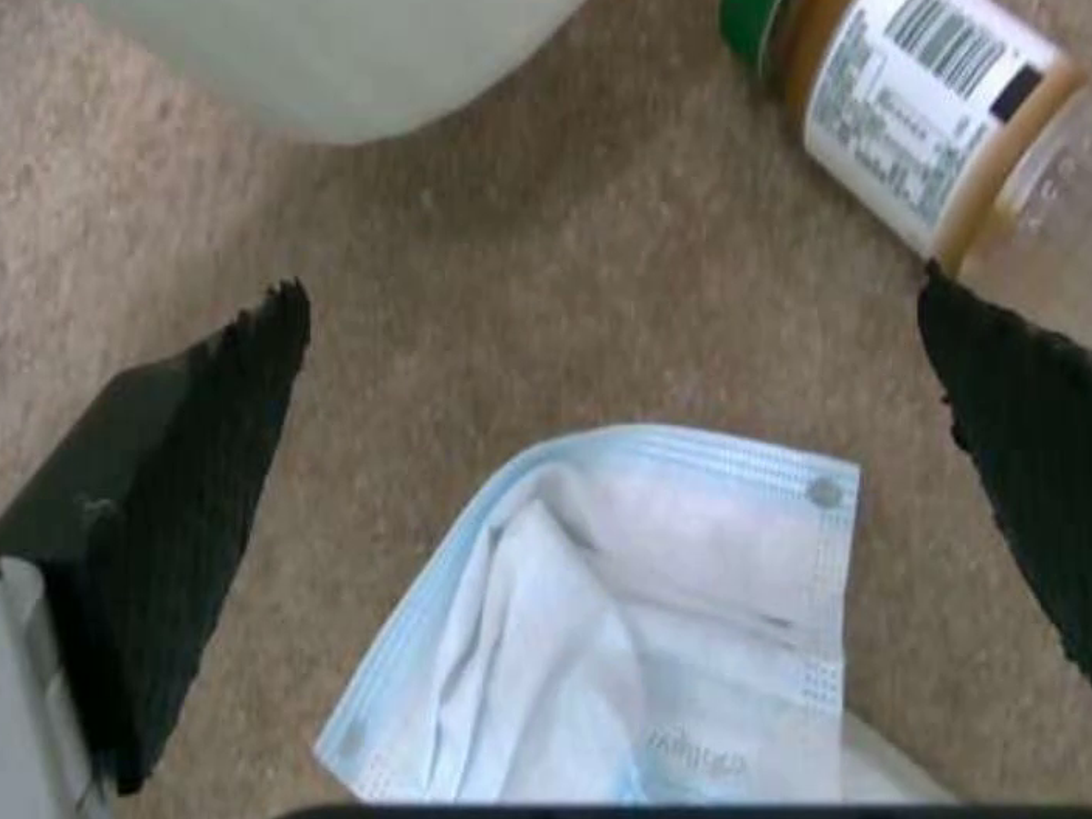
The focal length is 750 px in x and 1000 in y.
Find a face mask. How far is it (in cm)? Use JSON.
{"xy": [616, 633], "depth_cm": 17.9}
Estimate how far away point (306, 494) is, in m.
0.254
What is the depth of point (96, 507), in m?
0.073
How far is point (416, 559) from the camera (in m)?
0.237
